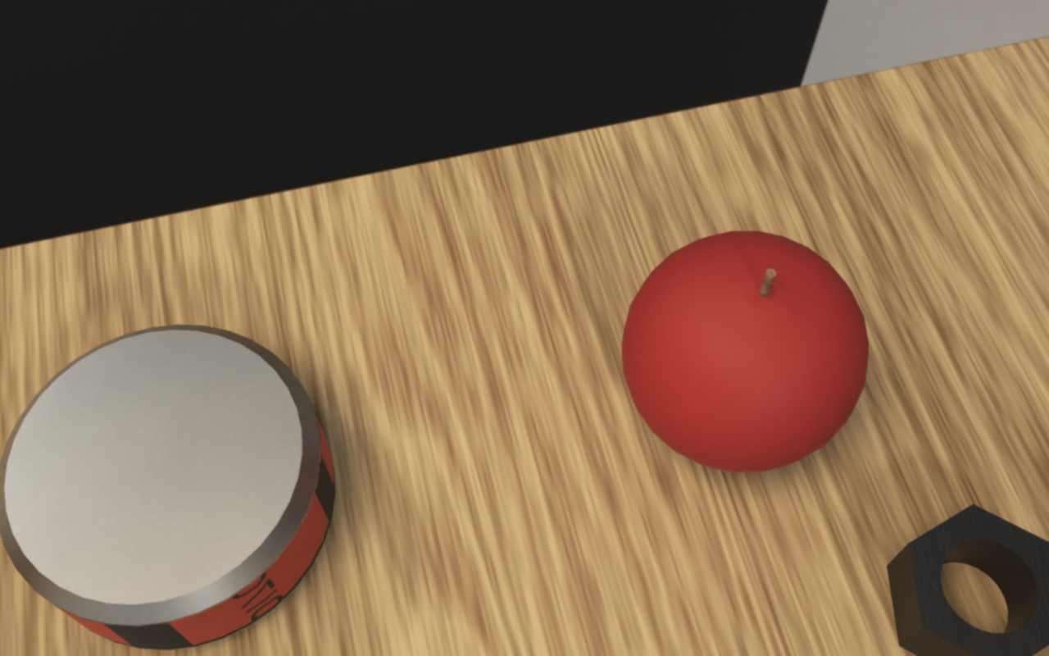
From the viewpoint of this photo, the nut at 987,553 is 29.8cm away.
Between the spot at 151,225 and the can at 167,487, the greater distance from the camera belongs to the spot at 151,225.
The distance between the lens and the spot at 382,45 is 66.9cm.
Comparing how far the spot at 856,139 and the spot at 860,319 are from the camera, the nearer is the spot at 860,319.
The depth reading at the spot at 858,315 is 28.9cm.
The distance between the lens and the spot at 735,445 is 28.4cm.
